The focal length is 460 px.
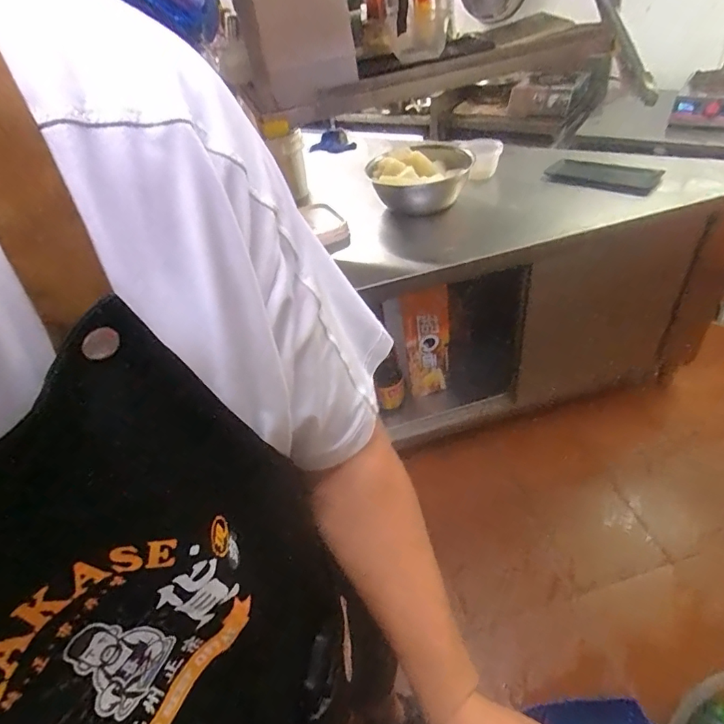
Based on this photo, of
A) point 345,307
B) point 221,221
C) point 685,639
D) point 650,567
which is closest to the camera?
point 221,221

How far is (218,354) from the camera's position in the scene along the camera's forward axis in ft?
0.744

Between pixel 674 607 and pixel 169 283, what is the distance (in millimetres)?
1574

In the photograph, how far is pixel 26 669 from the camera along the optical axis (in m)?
0.197

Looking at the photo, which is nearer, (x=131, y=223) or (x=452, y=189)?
(x=131, y=223)

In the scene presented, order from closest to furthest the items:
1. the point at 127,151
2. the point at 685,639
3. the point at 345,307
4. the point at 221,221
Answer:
1. the point at 127,151
2. the point at 221,221
3. the point at 345,307
4. the point at 685,639

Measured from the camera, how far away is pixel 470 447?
5.087 feet

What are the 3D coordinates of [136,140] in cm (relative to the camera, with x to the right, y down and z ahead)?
(-8.9, -8.7, 18.2)

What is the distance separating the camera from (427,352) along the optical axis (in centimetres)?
149.3

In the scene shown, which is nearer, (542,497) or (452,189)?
(452,189)

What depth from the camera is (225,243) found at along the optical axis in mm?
208

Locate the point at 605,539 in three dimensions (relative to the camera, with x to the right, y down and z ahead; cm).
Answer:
(73.1, 53.4, 139.6)

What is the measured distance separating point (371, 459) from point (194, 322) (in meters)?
0.212

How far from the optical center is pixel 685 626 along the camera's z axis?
47.96 inches

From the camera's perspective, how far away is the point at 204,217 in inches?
7.89

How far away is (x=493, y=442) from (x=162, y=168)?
4.977 feet

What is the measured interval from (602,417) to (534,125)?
1581mm

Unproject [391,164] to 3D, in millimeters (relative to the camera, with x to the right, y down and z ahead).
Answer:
(87, -576, 1355)

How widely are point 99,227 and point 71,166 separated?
23 millimetres

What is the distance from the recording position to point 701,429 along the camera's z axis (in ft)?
5.345

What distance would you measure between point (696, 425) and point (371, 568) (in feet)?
5.647

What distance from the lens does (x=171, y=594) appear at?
9.29 inches

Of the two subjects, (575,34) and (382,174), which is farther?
(382,174)
